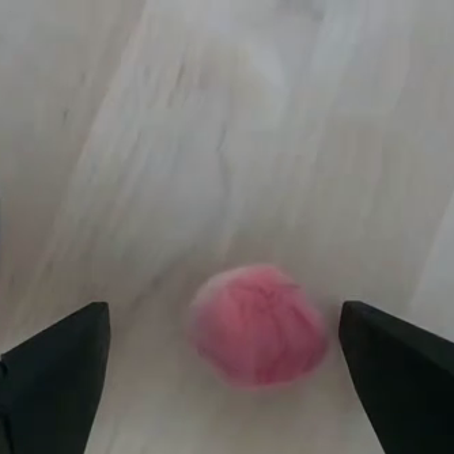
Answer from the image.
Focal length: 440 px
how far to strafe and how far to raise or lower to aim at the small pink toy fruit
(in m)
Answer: Right by 0.007 m, up by 0.000 m.
